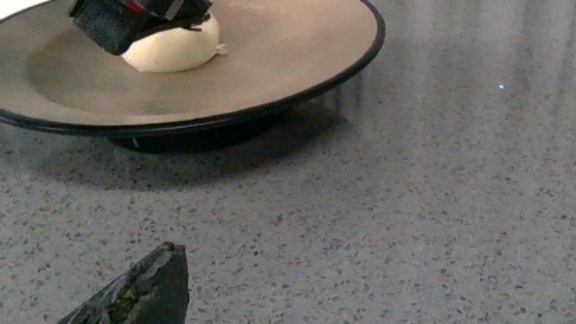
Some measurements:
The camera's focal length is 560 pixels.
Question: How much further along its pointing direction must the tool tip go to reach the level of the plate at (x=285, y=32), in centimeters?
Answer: approximately 27.1 cm

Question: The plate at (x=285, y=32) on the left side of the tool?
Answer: yes

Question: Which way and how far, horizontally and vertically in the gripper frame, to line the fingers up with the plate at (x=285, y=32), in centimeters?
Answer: left by 5.4 cm, down by 5.3 cm

